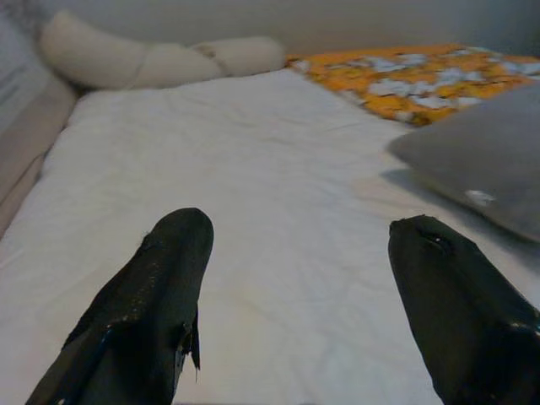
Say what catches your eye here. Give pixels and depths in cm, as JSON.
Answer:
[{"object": "bare mattress", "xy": [254, 194], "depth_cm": 52.3}]

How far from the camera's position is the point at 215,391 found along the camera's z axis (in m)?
0.277

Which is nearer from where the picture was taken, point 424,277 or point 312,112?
point 424,277

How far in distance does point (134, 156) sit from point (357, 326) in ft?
1.637

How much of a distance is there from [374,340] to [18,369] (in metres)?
0.310

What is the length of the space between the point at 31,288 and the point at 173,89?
28.37 inches

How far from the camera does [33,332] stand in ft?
1.071

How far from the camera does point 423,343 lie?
3.20 inches

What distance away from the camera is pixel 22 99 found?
0.698m

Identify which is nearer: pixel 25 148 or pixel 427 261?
pixel 427 261

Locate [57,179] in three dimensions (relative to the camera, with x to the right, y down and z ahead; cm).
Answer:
(-35.5, -4.1, 57.4)

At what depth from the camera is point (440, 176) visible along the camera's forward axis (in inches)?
17.70

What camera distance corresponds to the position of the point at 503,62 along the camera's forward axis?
3.626ft

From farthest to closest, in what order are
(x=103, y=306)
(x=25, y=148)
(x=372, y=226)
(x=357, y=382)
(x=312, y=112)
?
(x=312, y=112), (x=25, y=148), (x=372, y=226), (x=357, y=382), (x=103, y=306)

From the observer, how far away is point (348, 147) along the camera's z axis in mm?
652

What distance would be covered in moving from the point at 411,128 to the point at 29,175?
2.345ft

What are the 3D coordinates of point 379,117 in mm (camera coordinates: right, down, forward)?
(241, -192, 772)

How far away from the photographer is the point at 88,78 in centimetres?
93.8
